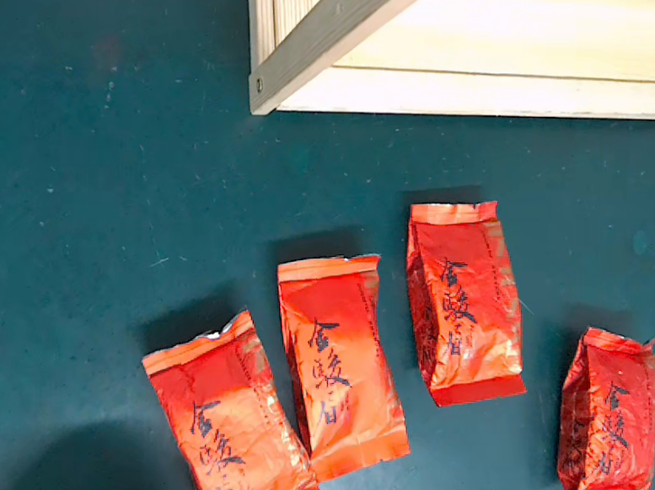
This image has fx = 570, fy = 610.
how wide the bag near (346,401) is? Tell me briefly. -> 4.8 centimeters, roughly.
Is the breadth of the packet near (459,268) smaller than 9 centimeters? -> yes
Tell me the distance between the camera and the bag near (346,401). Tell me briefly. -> Looks like 28.0 centimeters.
